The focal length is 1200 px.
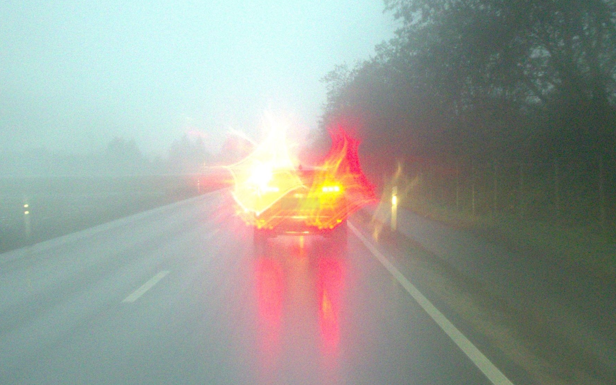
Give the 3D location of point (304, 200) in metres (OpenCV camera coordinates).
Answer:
(-0.06, 0.14, 21.15)

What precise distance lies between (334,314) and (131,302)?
312 inches

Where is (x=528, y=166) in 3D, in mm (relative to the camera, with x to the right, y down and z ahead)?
(7718, -906, 41942)

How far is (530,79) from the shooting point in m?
38.3

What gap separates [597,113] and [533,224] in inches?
141

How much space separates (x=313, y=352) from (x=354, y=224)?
7.82ft

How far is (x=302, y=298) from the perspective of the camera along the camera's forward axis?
21144 mm

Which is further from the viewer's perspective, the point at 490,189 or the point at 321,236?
the point at 490,189

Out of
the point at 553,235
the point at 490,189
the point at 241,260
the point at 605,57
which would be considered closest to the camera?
the point at 241,260

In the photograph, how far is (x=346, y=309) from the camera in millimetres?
21179

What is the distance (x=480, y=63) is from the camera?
113 ft

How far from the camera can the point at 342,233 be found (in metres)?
21.2

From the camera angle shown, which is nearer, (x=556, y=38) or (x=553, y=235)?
(x=553, y=235)

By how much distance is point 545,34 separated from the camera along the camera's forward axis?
33.9 meters

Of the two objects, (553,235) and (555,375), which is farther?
(553,235)

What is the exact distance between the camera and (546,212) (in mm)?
36152

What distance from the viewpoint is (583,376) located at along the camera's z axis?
937 cm

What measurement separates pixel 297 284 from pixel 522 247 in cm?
640

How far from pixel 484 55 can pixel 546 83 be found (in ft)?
17.1

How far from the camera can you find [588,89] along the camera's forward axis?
3346 cm

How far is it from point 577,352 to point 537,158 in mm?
30519

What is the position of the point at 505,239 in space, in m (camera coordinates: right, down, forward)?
(4.56, 1.08, 27.67)

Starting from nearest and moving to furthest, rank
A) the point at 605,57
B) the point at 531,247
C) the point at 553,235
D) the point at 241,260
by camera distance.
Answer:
the point at 241,260, the point at 531,247, the point at 553,235, the point at 605,57
